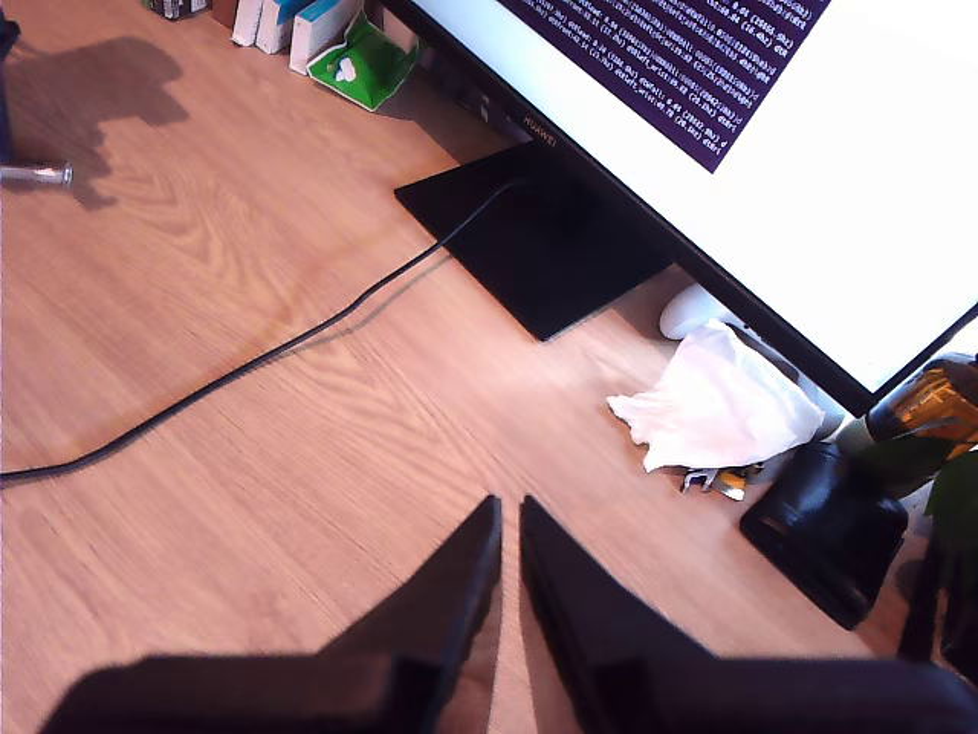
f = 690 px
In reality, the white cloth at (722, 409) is 111 millimetres wide.
